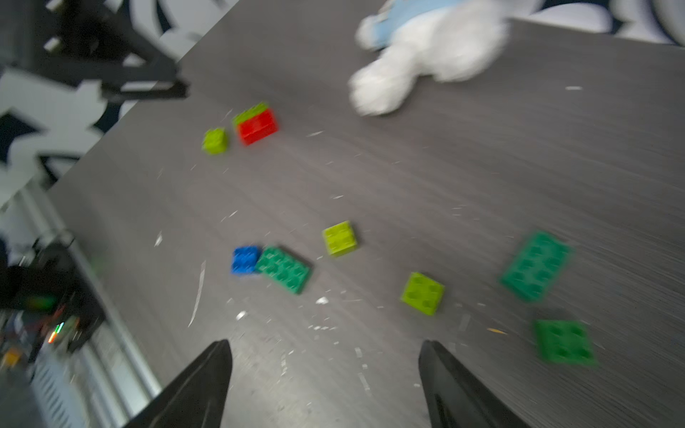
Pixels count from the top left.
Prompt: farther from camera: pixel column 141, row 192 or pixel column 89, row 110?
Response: pixel column 89, row 110

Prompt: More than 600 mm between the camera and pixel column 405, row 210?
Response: no

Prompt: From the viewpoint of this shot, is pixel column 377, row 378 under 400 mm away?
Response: yes

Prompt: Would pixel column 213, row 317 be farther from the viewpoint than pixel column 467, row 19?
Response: yes

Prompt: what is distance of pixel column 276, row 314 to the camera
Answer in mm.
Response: around 298 mm

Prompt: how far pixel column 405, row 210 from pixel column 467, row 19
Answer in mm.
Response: around 194 mm

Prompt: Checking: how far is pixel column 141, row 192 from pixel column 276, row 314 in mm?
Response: around 352 mm

